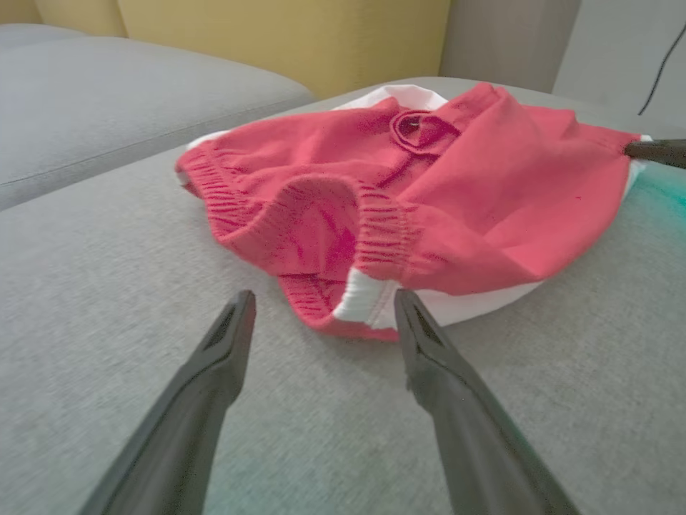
Distance from the mustard-yellow backrest at (294, 36) to pixel (265, 310)?
A. 75.9 centimeters
B. 137.3 centimeters
C. 42.0 centimeters
A
What's nearer the camera in this picture, pixel (173, 318) or the mustard-yellow backrest at (294, 36)?
A. the mustard-yellow backrest at (294, 36)
B. pixel (173, 318)
B
how far away is pixel (642, 464) from the camera in this shot
A. 12.8 centimeters
B. 3.0 centimeters
C. 7.9 centimeters
D. 4.9 centimeters
A
Estimate the distance between the camera and pixel (666, 484).
A. 12.3 centimeters
B. 27.0 centimeters
A
Can you tell how far pixel (616, 310) is from the camera?
A. 10.4 centimeters
B. 18.0 centimeters
B
Which is closer to where the photo was taken from, pixel (196, 322) or pixel (274, 443)?
A. pixel (196, 322)
B. pixel (274, 443)
B
